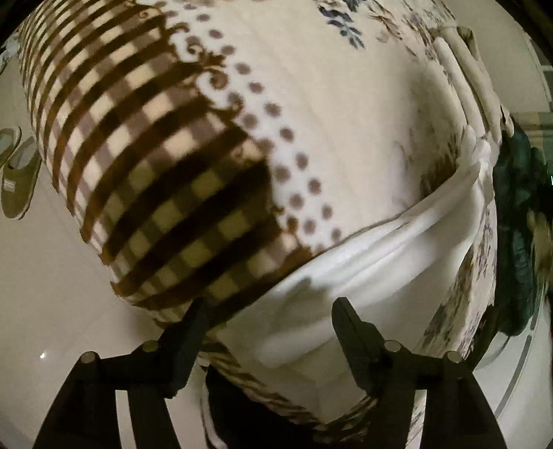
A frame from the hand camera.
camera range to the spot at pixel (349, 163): 16.9 centimetres
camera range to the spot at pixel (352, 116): 16.8 centimetres
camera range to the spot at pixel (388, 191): 19.5 centimetres
